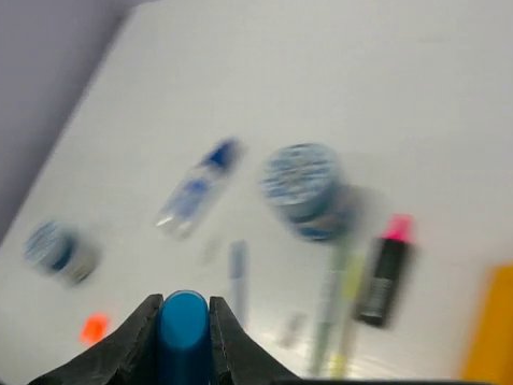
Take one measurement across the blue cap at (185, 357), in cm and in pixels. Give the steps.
Real size ≈ 1.1 cm
Opposite edges: (157, 357), (210, 357)
Size in the image = 210 − 157 = 53 px
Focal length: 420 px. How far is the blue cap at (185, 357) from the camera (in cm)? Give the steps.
Depth = focal length × real size ÷ size in the image = 420 × 1.1 ÷ 53 = 8.7 cm
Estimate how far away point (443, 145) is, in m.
0.371
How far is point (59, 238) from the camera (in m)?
0.525
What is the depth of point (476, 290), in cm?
31.4
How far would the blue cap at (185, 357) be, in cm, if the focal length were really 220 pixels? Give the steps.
Depth = focal length × real size ÷ size in the image = 220 × 1.1 ÷ 53 = 4.6 cm
